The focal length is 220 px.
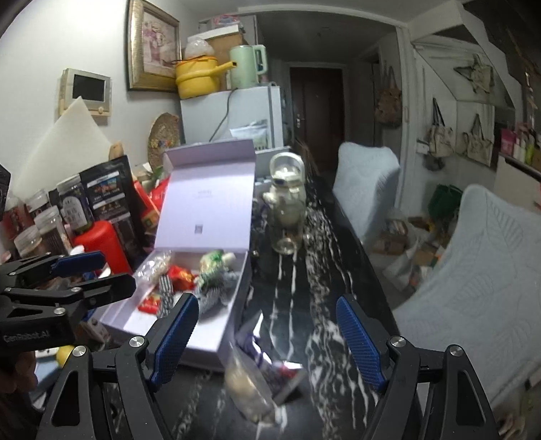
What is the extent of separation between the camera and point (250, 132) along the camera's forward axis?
0.728 meters

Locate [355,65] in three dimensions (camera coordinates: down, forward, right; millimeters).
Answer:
(-2503, 2725, 1350)

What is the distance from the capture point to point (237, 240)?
434 millimetres

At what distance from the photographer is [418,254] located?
1300 millimetres

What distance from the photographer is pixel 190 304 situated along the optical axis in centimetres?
10.4

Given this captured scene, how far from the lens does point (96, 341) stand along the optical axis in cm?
27.2

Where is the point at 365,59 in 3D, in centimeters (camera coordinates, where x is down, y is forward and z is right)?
(-228.7, 229.5, 133.0)

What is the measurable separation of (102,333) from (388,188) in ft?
2.330

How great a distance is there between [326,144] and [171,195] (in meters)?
3.697

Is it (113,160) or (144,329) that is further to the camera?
(113,160)

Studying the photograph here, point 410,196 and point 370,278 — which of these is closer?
point 370,278

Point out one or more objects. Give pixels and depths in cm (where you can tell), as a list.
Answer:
- box [230, 330]: 28.2 cm
- table [319, 278]: 42.6 cm
- clear pouch [249, 389]

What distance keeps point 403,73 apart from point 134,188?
2.029 meters

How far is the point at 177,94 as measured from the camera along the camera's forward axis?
1.070 meters

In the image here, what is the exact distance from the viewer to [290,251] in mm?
513

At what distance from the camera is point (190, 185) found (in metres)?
0.503

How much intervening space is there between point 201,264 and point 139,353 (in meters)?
0.322

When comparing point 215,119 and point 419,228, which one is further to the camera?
point 419,228
